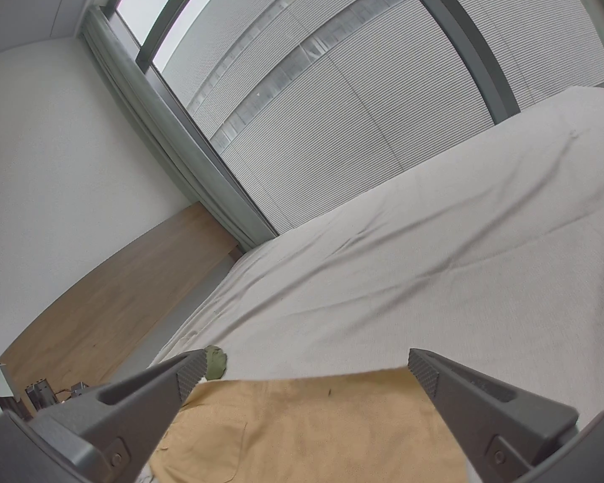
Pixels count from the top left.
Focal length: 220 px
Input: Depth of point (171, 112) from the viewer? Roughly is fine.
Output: About 1080 millimeters.
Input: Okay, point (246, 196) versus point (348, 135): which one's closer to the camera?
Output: Point (348, 135).
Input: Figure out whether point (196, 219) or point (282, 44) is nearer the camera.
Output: Point (282, 44).
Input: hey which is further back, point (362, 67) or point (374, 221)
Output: Point (362, 67).
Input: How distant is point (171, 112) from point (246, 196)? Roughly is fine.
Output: About 707 millimeters.
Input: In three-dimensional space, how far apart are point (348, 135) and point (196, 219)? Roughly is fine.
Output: About 1000 millimeters.
